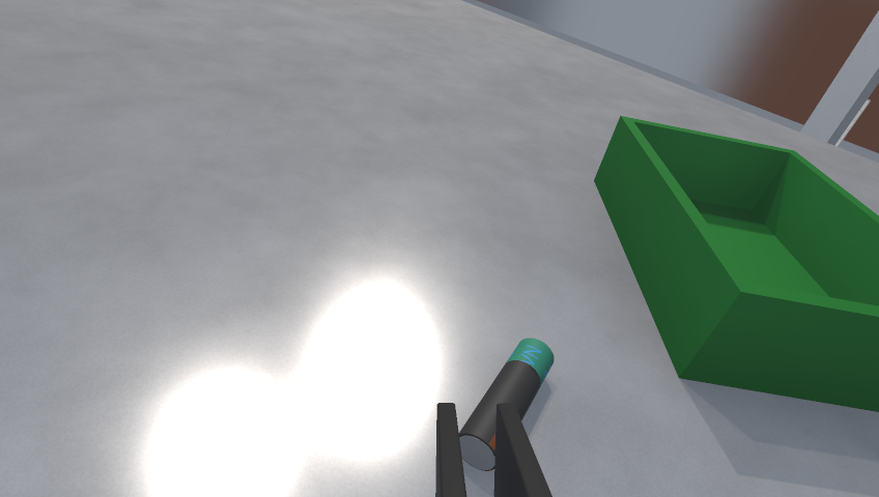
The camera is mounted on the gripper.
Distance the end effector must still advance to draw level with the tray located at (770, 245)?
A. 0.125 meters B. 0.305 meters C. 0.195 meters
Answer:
C
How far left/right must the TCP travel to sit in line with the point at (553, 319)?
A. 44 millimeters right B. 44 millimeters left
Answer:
A
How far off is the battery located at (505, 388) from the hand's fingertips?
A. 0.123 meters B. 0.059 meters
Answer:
B
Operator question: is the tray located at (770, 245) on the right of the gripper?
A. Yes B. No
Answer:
A
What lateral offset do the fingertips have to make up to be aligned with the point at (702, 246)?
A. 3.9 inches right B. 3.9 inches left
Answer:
A
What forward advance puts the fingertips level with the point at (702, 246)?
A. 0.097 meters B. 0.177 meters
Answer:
A
